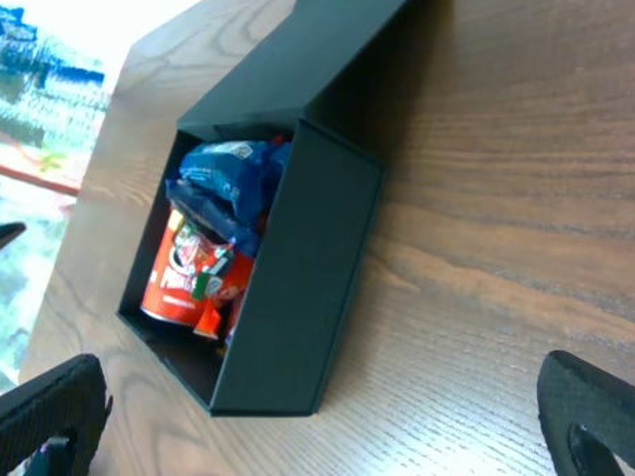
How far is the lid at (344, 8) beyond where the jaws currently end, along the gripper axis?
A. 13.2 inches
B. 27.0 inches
A
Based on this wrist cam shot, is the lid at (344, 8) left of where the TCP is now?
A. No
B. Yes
A
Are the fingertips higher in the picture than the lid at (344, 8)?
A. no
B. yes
A
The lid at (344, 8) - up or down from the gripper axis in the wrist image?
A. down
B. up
B
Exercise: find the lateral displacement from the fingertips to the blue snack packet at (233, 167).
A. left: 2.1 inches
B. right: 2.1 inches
A
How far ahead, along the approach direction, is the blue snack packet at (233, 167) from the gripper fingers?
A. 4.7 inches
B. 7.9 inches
B
